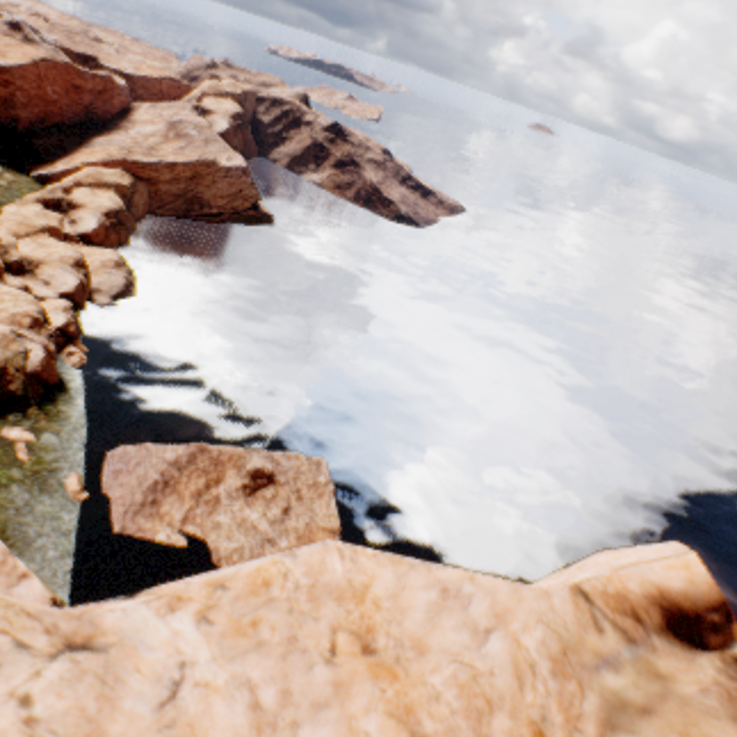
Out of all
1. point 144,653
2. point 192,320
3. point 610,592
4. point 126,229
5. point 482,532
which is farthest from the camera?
point 126,229

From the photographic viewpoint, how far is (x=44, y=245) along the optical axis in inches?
2210

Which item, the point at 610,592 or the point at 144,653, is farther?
the point at 610,592

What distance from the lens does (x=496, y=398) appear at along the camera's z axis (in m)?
67.1

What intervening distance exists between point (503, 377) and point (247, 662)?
6224 centimetres

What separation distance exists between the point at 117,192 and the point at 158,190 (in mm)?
6219

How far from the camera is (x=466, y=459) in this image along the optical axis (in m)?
56.3

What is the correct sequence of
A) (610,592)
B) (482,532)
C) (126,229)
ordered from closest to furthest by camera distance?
(610,592)
(482,532)
(126,229)

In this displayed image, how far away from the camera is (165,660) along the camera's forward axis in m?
10.3

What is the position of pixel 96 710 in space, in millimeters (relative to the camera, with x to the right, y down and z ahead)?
(-3040, 3709, 8876)

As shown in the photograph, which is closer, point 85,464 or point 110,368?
point 85,464

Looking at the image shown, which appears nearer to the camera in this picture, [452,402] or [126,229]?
[452,402]

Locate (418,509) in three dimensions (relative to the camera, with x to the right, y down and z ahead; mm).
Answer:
(3159, 8605, 49094)

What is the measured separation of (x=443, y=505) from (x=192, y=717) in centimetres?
4165

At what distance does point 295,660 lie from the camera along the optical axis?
1136 cm

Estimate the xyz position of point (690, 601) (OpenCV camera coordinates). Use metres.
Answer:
(6.30, 4.40, 15.51)

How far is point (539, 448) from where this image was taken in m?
61.7

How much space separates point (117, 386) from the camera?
161ft

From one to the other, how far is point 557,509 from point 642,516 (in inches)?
304

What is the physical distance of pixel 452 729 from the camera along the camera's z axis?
429 inches

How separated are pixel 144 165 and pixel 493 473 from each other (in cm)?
4674

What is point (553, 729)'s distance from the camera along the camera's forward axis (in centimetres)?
1166

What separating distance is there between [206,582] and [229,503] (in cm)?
3059
